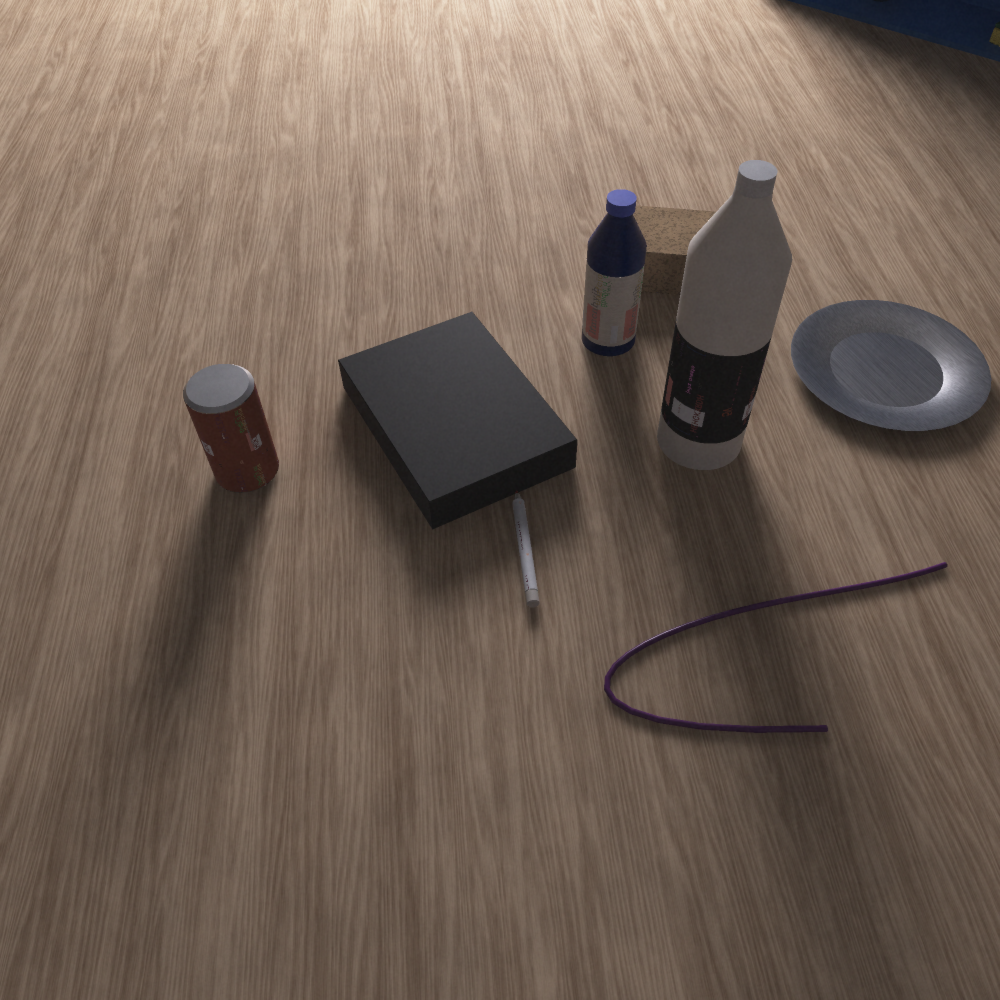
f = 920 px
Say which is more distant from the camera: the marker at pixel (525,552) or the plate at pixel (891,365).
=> plate
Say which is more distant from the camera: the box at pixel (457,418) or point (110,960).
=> box at pixel (457,418)
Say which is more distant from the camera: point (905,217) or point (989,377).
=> point (905,217)
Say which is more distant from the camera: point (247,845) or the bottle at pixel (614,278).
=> bottle at pixel (614,278)
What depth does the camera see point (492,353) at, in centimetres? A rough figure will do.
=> 99
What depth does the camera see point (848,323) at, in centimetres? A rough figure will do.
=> 106
